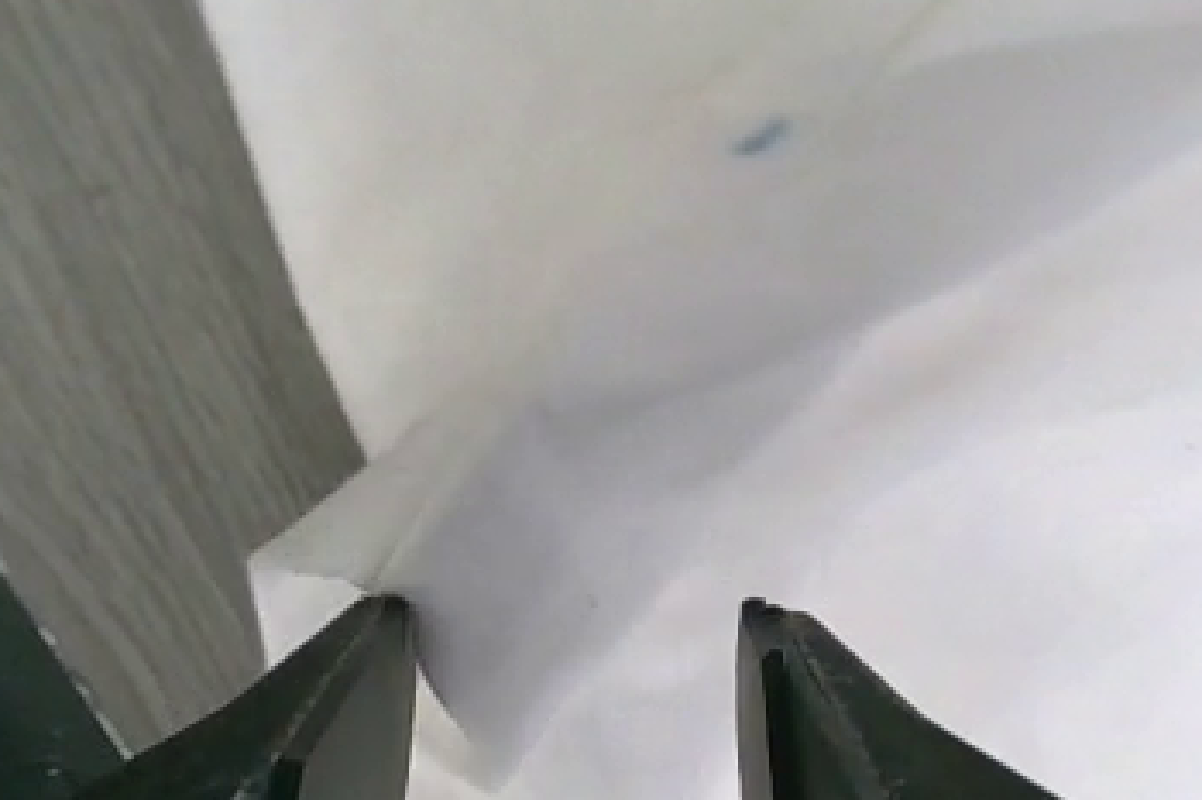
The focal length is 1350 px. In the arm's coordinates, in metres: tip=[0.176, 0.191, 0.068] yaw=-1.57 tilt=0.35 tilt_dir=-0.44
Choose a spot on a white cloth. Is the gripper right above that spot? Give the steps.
White cloth: at (1145, 300)
Spot straight below the gripper: (538, 444)
Offset right in the picture ≈ 0.089 m
Offset up in the picture ≈ 0.014 m
Picture right, in the arm's axes = (cos(yaw), sin(yaw)) = (cos(-1.57), sin(-1.57)) = (0.001, -1.000)
Picture up, in the arm's axes = (-sin(yaw), cos(yaw)) = (1.000, 0.001)
Move = offset right × picture right + offset up × picture up = 0.089 × (0.001, -1.000) + 0.014 × (1.000, 0.001) = (0.014, -0.089) m
New position = tip + move = (0.176, 0.191) + (0.014, -0.089) = (0.190, 0.102) m
Distance to move = √(0.014² + (-0.089)²) = 0.090 m
Lined up (within 0.02 m)? 0.090 ≥ 0.02, so no
